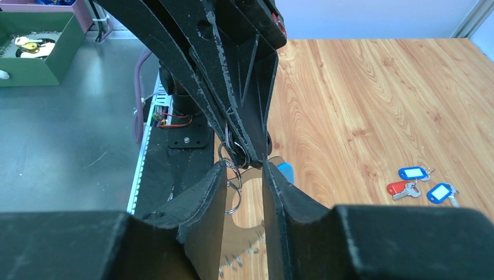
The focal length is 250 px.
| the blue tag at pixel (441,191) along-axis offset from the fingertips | 12 centimetres. |
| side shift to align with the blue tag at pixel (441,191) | 34 centimetres right. |
